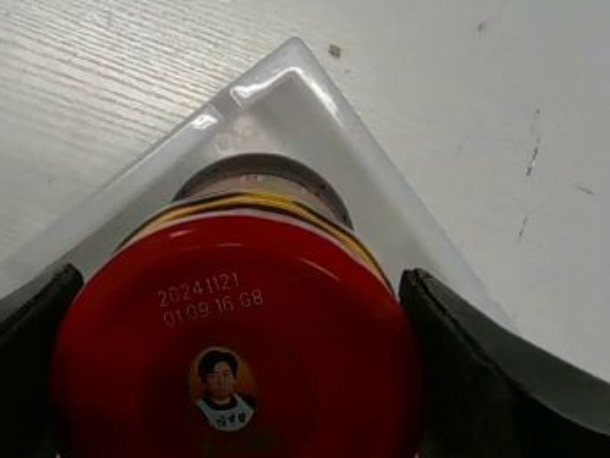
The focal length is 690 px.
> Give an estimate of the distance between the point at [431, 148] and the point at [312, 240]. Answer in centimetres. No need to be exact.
23 centimetres
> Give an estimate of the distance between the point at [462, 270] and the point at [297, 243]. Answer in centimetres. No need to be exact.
16 centimetres
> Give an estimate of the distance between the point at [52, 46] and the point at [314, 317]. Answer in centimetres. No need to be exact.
23 centimetres
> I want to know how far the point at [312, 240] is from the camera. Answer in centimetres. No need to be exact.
12 centimetres
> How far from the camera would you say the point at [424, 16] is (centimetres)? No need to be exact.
33 centimetres
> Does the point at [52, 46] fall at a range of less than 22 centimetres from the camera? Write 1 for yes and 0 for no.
0
